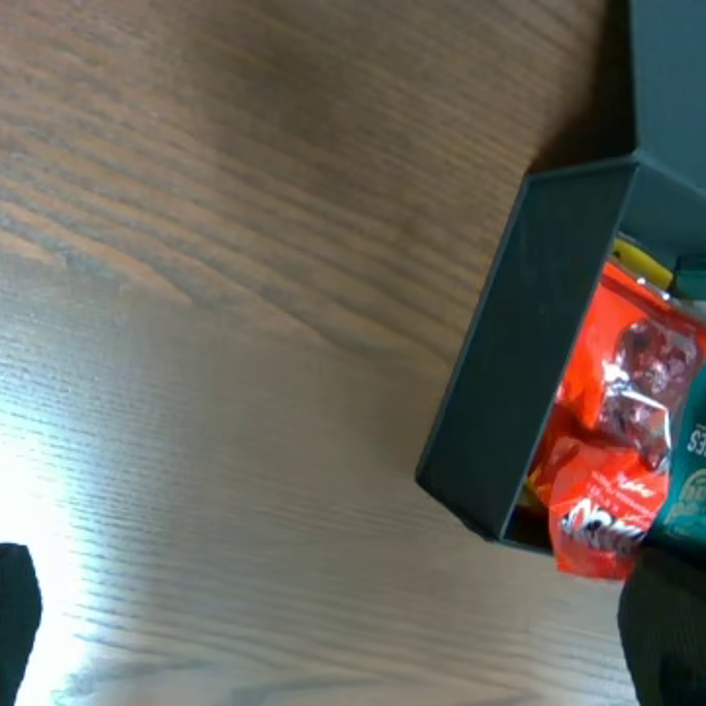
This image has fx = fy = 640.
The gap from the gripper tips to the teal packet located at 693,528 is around 0.341 m.
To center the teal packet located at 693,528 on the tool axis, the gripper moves 0.208 m right and 0.173 m down.
